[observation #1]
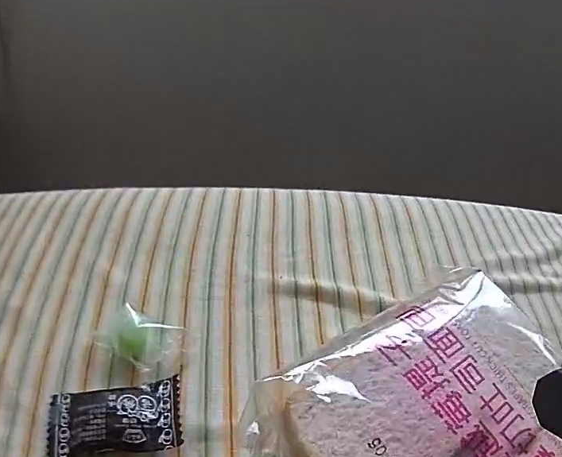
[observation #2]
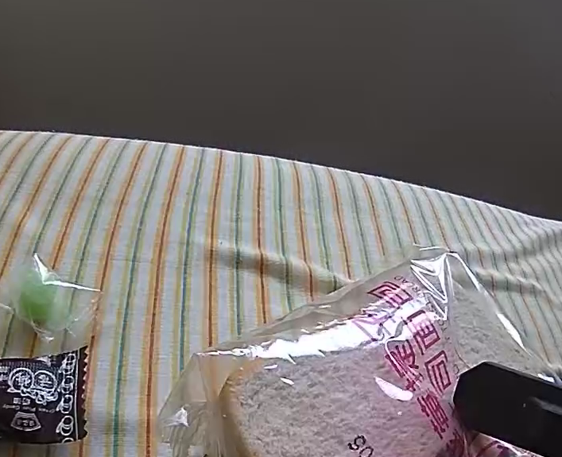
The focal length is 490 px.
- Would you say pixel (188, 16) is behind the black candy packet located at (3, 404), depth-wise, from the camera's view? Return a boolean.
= True
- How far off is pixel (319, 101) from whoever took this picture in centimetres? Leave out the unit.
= 65.4
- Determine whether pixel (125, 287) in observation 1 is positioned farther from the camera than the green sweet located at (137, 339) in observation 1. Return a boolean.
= True
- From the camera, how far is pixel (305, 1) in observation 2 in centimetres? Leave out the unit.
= 56.8
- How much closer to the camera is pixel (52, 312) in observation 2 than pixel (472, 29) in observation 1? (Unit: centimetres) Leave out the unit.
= 46.4
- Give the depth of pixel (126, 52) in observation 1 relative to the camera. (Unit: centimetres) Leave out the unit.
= 60.7
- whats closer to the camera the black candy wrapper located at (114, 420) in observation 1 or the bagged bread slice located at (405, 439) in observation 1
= bagged bread slice
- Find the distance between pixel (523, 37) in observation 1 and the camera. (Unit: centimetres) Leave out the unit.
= 60.4
